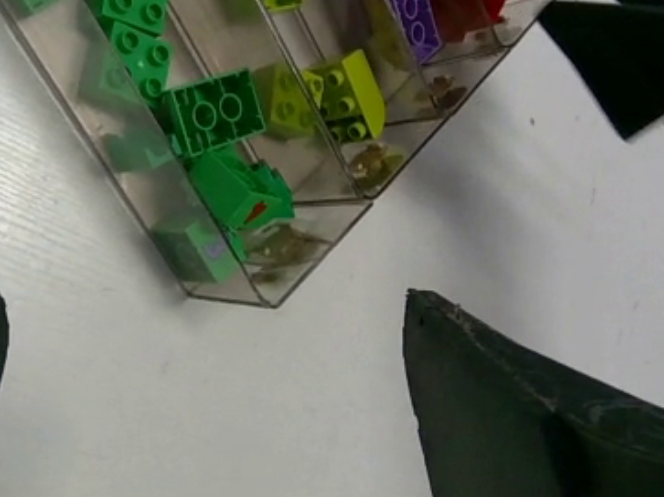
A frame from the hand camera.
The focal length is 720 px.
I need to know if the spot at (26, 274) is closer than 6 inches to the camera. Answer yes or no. No
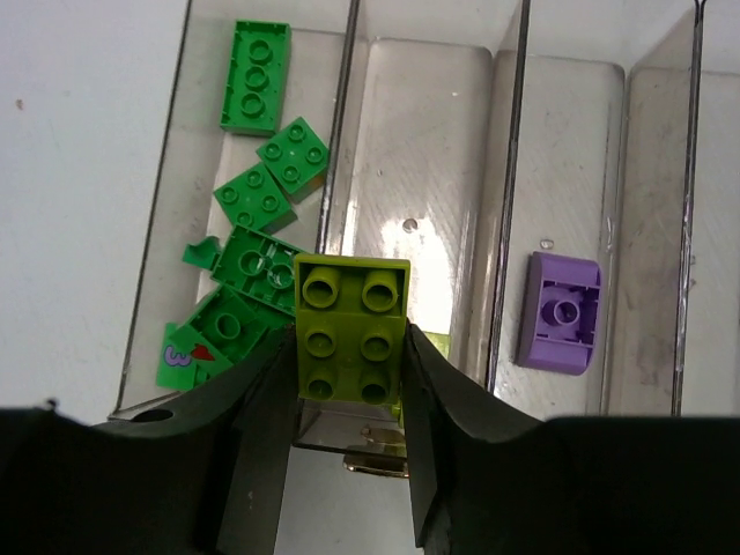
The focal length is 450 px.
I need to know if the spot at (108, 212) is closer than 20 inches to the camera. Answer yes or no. Yes
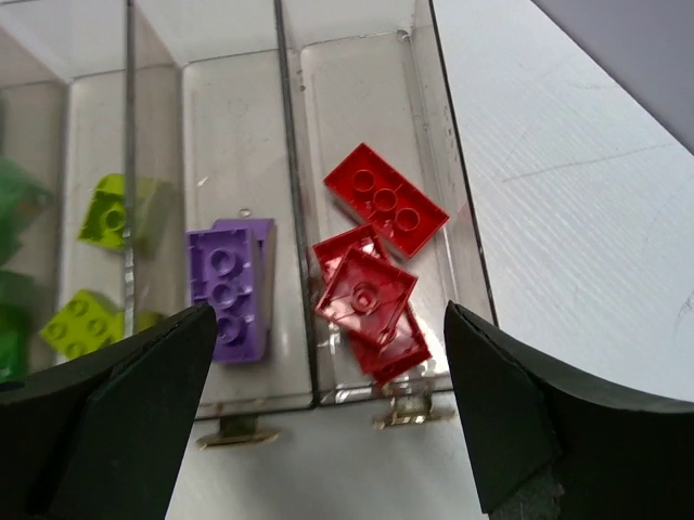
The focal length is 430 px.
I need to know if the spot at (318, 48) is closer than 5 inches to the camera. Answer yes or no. No
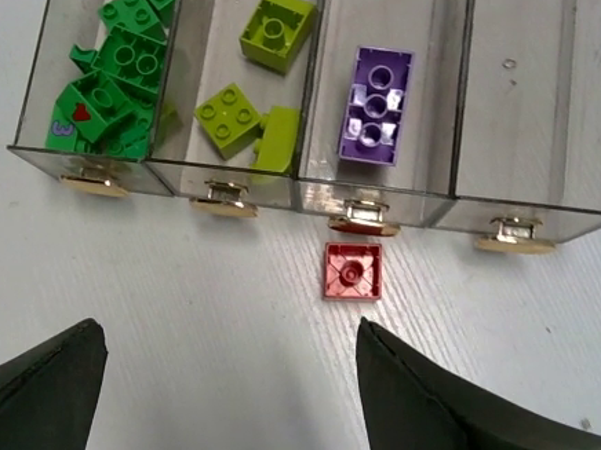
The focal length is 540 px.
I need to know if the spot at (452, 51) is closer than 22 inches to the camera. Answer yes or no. Yes
